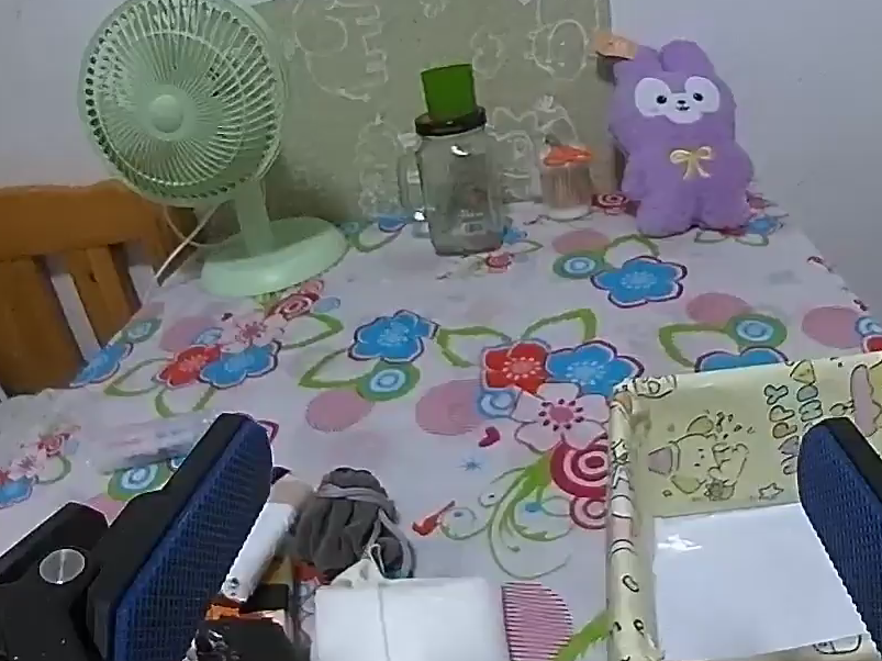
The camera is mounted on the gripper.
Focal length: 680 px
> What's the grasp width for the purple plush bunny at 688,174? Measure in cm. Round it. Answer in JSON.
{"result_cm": 12}
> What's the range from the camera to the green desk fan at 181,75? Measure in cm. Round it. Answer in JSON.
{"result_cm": 53}
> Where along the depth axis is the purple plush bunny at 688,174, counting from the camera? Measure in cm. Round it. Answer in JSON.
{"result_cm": 66}
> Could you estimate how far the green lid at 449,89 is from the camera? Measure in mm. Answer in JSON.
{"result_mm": 645}
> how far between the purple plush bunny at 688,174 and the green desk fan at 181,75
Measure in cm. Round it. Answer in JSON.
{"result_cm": 49}
